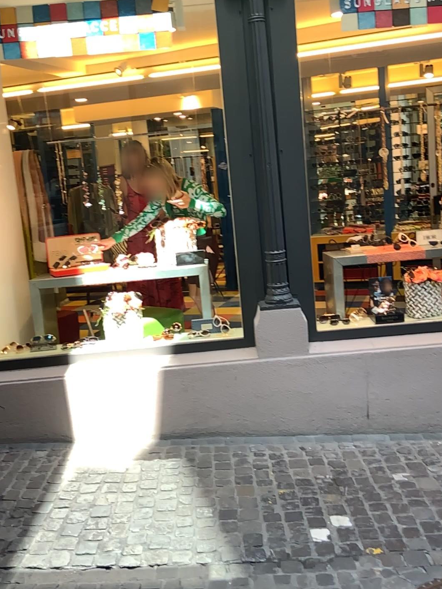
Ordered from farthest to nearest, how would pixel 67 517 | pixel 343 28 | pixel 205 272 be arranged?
pixel 205 272 → pixel 343 28 → pixel 67 517

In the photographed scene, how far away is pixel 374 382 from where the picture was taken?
398cm

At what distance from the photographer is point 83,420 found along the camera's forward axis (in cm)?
400

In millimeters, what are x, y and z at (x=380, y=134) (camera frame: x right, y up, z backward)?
(1078, 1075, -4434)

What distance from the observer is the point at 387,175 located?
449 cm

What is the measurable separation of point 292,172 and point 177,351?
128 cm

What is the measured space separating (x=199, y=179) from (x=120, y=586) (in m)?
2.76

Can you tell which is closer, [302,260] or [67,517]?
[67,517]

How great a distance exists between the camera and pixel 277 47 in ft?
12.0

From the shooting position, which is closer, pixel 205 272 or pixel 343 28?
pixel 343 28

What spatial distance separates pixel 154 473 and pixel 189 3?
8.66 feet

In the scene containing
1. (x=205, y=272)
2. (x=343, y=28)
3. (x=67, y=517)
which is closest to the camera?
(x=67, y=517)

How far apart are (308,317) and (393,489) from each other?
3.74 ft

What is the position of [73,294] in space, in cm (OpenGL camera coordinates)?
(-102, 0, -467)

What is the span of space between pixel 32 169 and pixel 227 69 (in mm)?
1843

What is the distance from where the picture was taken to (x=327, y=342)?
13.2 ft

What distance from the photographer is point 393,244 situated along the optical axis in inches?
175

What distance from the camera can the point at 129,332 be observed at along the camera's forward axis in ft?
13.6

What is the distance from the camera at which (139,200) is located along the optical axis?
4.74 m

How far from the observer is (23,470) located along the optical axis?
12.1 feet

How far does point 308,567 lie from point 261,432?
52.0 inches

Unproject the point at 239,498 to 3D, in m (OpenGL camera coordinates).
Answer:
(0.09, -1.00, -3.34)
